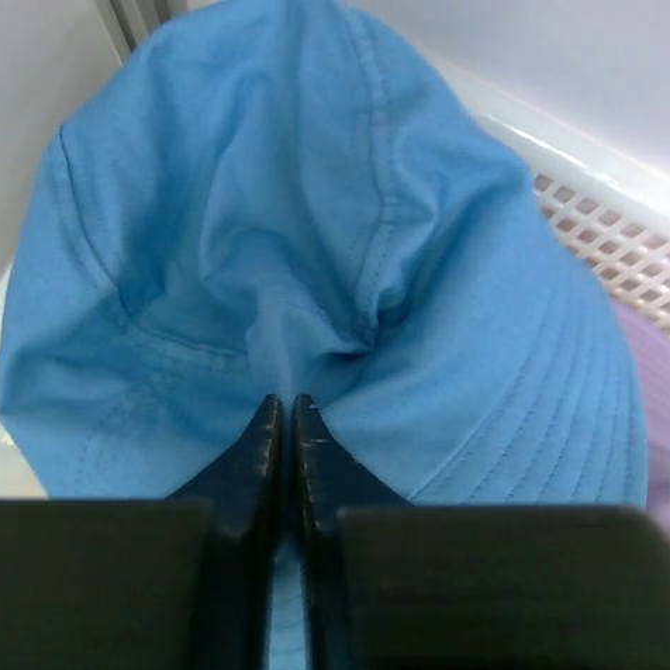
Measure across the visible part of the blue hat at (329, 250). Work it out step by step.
True size ≈ 18.1 cm
Opposite edges: (20, 245), (570, 255)
Size in pixels = √((570 - 20)² + (255 - 245)²) = 550 px
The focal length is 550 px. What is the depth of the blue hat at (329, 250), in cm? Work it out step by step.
Distance = focal length × true size / size in pixels = 550 × 18.1 / 550 = 18.1 cm
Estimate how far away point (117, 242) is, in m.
0.183
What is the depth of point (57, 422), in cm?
17.5
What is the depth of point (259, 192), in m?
0.195
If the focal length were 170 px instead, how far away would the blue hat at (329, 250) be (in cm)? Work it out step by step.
Distance = focal length × true size / size in pixels = 170 × 18.1 / 550 = 5.6 cm
